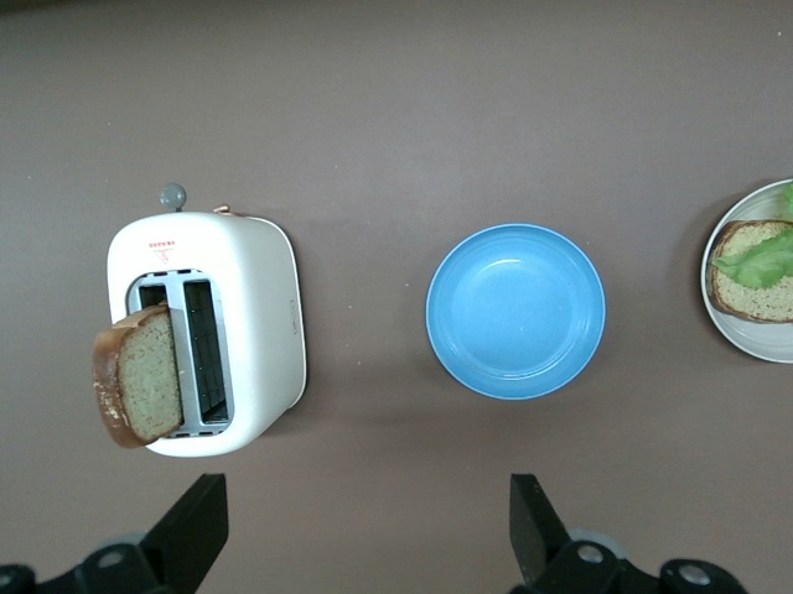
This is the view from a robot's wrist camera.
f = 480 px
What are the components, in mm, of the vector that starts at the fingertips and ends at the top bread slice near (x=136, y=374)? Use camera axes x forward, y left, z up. 207, 195, 6
